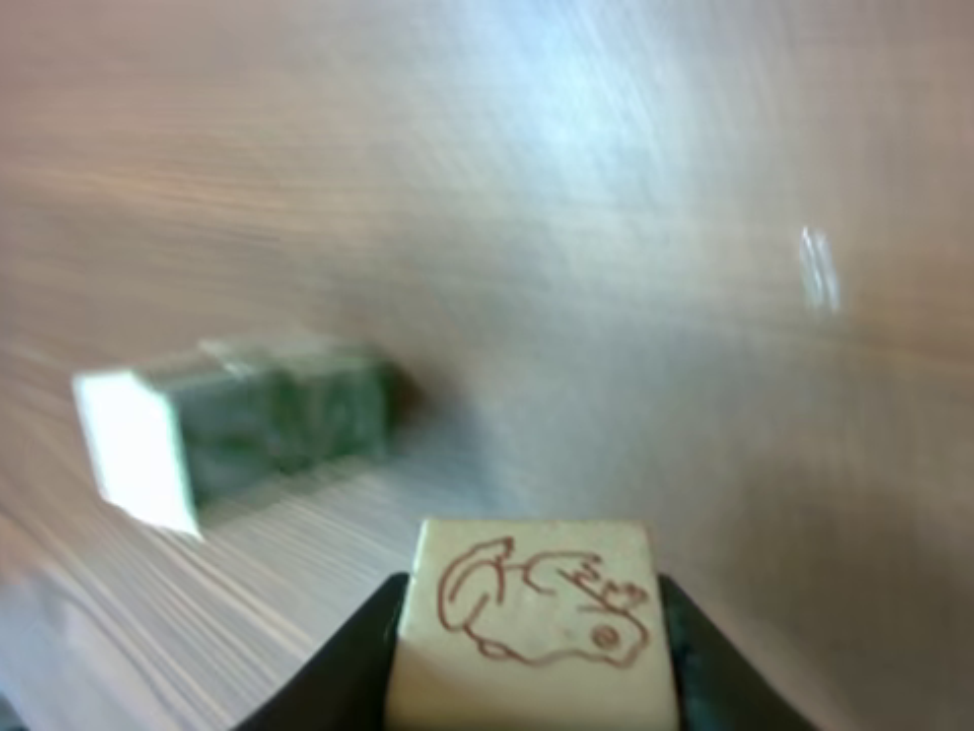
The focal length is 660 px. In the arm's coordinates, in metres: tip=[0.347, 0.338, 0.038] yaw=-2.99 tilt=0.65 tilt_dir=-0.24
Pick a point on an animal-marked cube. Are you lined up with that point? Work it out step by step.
Animal-marked cube: pixel (530, 606)
Spot straight below the gripper: (670, 498)
Error right in the image ≈ 0.010 m, ignoring height (the point only appears left of the landing spot because of the viewpoint)
Error up in the image ≈ 0.010 m, ignoring height (the point only appears below the landing spot because of the viewpoint)
Image right, in the arm's axes = (cos(yaw), sin(yaw)) = (cos(-2.99), sin(-2.99)) = (-0.989, -0.151)
Image up, in the arm's axes = (-sin(yaw), cos(yaw)) = (0.151, -0.989)
Move = error right × image right + error up × image up = 0.010 × (-0.989, -0.151) + 0.010 × (0.151, -0.989) = (-0.008, -0.011) m
Goal = tip + move = (0.347, 0.338) + (-0.008, -0.011) = (0.339, 0.327) m
Distance to move = √((-0.008)² + (-0.011)²) = 0.014 m
Lined up (within 0.02 m)? 0.014 < 0.02, so yes
